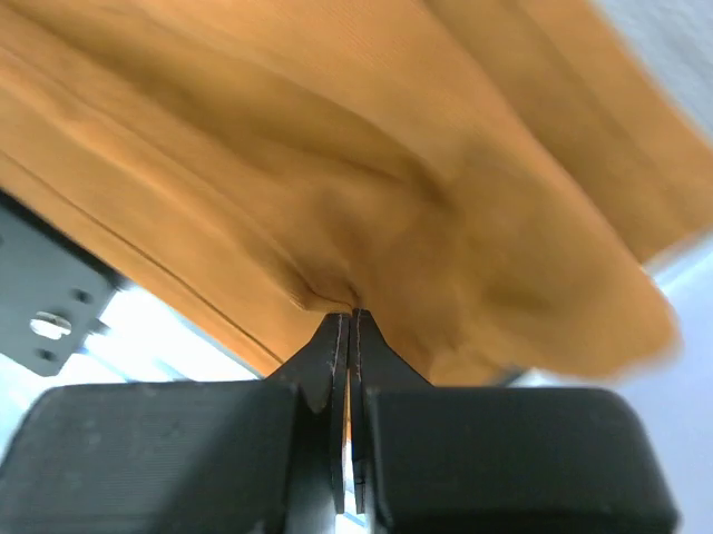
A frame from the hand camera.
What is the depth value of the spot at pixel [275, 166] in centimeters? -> 15.3 cm.
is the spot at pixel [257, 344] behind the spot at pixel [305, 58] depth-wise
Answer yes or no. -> Yes.
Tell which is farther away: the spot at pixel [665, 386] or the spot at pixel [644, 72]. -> The spot at pixel [665, 386].
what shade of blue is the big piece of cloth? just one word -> orange
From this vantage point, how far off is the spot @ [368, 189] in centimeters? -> 15.3 cm.
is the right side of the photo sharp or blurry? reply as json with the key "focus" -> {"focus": "blurry"}
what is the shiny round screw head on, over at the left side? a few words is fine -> a dark grey plate
